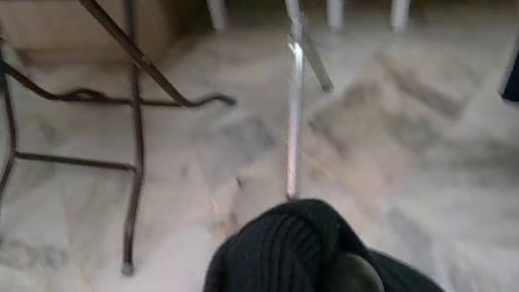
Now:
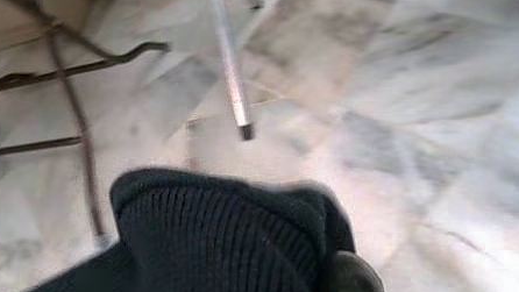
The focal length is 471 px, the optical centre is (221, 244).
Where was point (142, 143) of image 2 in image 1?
[189, 186]
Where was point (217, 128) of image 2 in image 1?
[263, 191]
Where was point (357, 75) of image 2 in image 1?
[409, 177]
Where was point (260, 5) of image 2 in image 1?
[329, 87]
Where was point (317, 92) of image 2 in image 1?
[367, 183]
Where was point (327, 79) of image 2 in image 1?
[379, 173]
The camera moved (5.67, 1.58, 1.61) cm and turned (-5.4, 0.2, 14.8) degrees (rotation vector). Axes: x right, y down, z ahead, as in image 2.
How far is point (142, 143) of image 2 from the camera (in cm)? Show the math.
Same point in image 1: (189, 186)
Lens distortion: small
Corrected for the turn = (189, 186) rotated by (5.4, -0.2, -14.8) degrees = (167, 151)
Parallax in x = 167 - 142 = 25 px
Pixels from centre = 167 - 221 = -54 px
Depth = (focal length * move right - pixels from centre * move ahead) / parallax = (471 * 5.67 - (-54) * 1.61) / 25 = (2670.57 - (-86.94)) / 25 = 2757.51 / 25 = 110.3 cm
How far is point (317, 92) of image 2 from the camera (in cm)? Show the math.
Same point in image 1: (367, 183)
Lens distortion: small
Corrected for the turn = (367, 183) rotated by (5.4, -0.2, -14.8) degrees = (342, 102)
Parallax in x = 342 - 317 = 25 px
Pixels from centre = 342 - 221 = 121 px
Depth = (focal length * move right - pixels from centre * move ahead) / parallax = (471 * 5.67 - 121 * 1.61) / 25 = (2670.57 - 194.81) / 25 = 2475.76 / 25 = 99.0 cm
